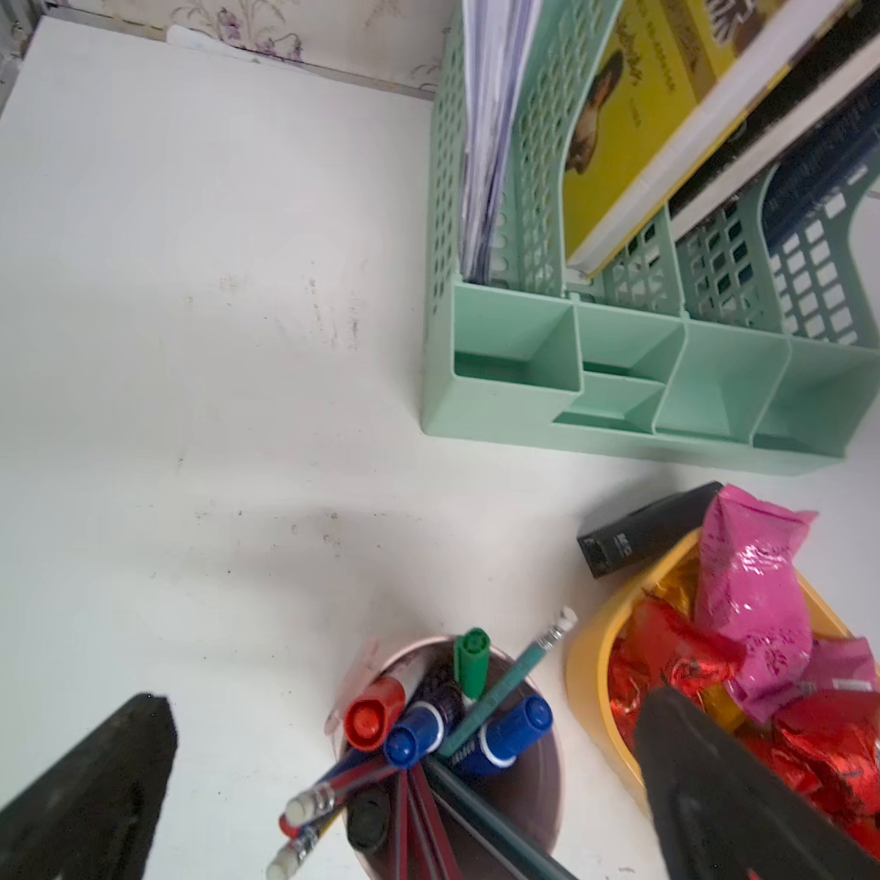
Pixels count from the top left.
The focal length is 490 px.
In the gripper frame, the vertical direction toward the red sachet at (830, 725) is down.
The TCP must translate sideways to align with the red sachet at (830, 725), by 0.212 metres right.
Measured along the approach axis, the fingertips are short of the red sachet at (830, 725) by 0.096 metres.
